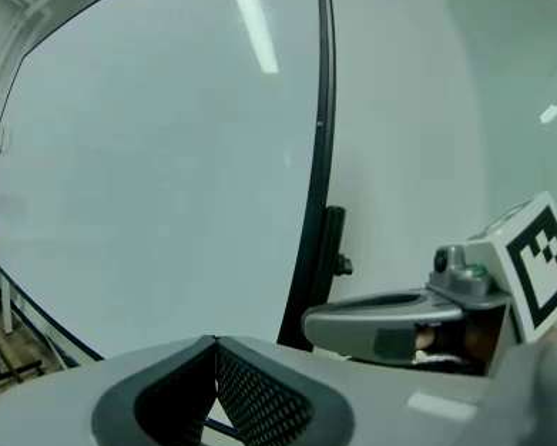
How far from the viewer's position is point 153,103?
306 millimetres

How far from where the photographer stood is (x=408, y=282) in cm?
65.8

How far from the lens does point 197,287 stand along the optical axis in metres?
0.288

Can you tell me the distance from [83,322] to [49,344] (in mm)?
1391

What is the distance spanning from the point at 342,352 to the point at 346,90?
0.819 meters

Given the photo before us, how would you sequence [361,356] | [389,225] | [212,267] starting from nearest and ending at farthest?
[361,356]
[212,267]
[389,225]

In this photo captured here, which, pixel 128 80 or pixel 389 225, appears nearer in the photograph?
pixel 128 80

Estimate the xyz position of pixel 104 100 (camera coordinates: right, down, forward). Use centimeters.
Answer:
(-34.1, -26.8, 31.8)

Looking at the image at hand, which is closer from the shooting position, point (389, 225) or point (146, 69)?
point (146, 69)

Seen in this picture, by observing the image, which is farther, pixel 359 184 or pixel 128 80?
pixel 359 184

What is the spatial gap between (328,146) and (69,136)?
1.768ft

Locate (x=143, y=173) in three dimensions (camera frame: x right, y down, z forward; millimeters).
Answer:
(-217, -86, 301)

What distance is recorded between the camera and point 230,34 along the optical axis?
30.3 centimetres

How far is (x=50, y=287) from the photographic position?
0.311 metres

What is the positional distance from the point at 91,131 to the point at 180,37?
0.861 feet

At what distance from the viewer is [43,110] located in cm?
34.1

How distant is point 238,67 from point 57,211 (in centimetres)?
48.2

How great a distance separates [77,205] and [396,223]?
0.852 meters

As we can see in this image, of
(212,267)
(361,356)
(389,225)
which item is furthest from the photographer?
(389,225)

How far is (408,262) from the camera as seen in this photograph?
2.175 feet

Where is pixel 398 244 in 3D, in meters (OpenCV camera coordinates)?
(0.377, 0.063, 0.670)

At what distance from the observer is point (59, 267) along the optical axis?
31.1cm

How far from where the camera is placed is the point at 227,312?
0.286m
